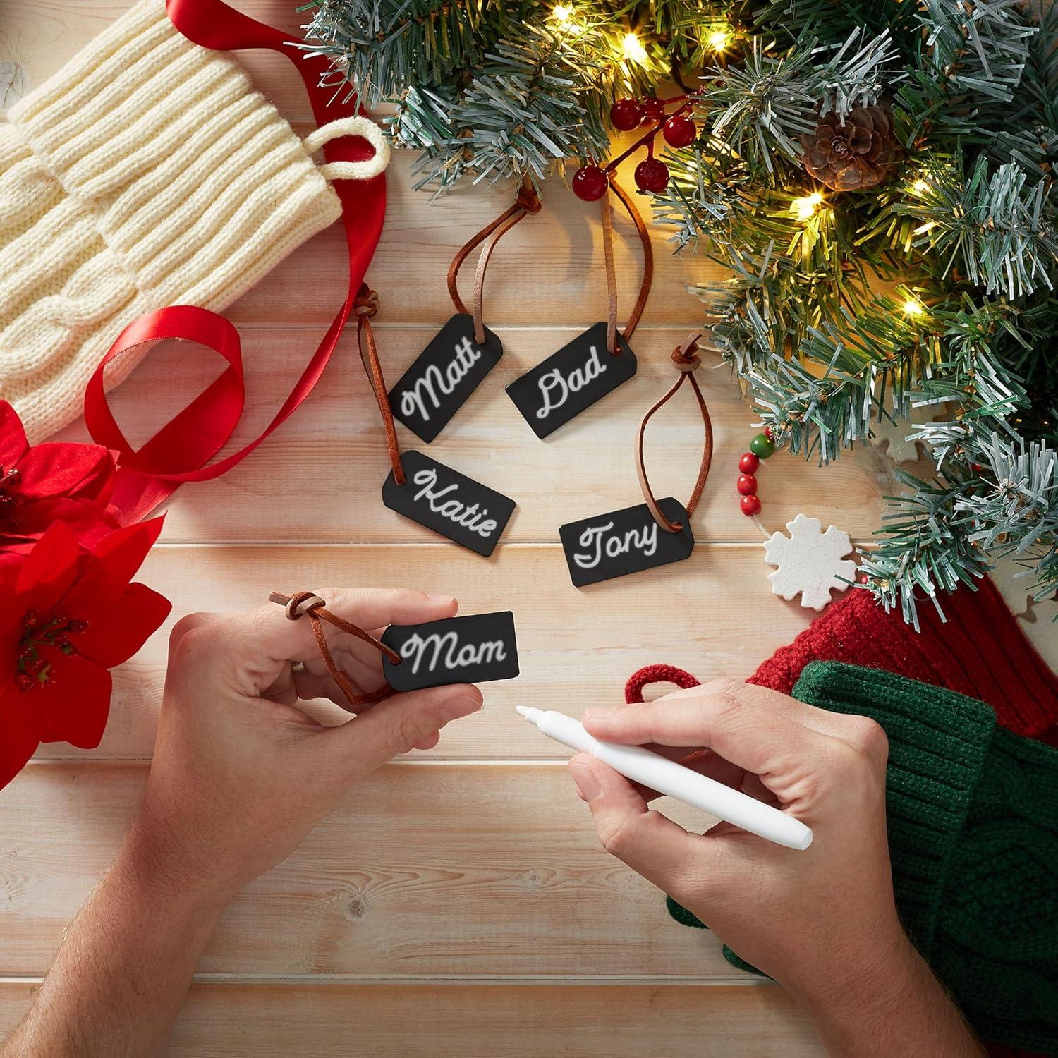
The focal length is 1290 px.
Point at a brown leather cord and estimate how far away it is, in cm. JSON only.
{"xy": [376, 372], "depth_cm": 58.8}
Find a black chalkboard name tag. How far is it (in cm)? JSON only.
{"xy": [624, 542], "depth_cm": 58.6}
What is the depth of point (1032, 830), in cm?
56.0
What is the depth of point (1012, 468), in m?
0.483
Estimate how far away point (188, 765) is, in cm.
53.8
